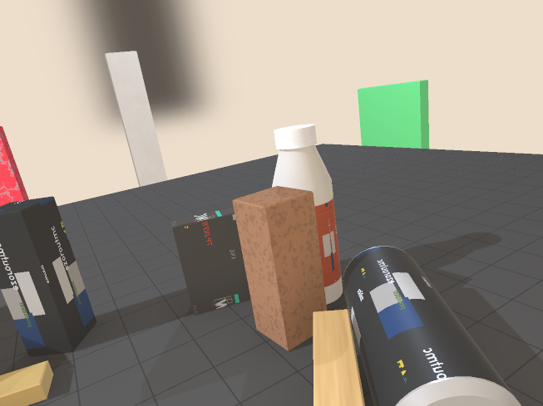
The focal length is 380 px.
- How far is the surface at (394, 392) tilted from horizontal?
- 51°
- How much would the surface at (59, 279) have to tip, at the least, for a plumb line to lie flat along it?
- 0°
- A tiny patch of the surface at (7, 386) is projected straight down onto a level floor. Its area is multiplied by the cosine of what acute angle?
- 0°
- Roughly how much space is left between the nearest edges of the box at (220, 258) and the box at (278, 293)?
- 3.6 centimeters
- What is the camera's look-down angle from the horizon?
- 15°
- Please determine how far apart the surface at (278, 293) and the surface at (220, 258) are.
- 8.3 centimeters
